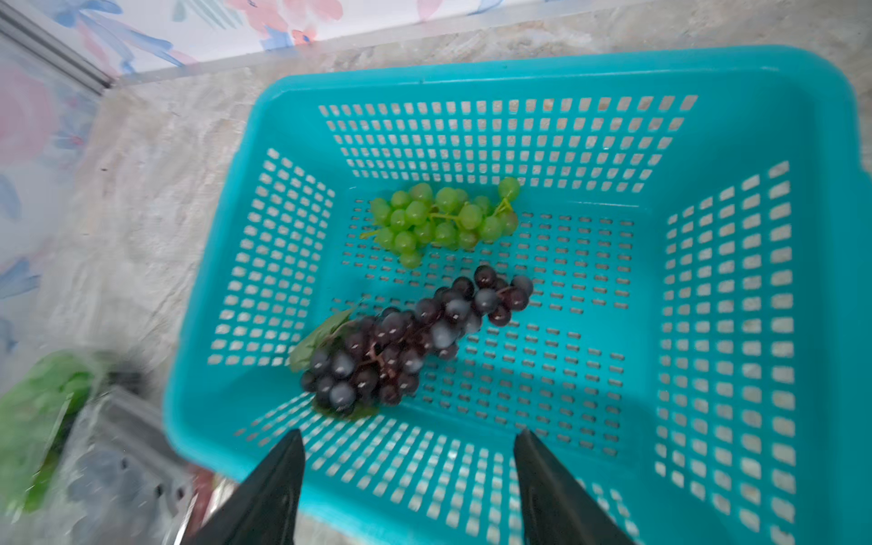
<question>The teal perforated plastic basket seen at 682,362 would end up on which side, right or left, if the picture were turned through 180°?</question>
<answer>left</answer>
<question>If the green leaf seen at 301,354 were nudged toward the picture's centre line, which way would it travel, right or left?</question>
<answer>right</answer>
<question>If grasping right here misses the green leaf seen at 301,354, was the gripper too far to the right or left in the camera view?</question>
<answer>right</answer>
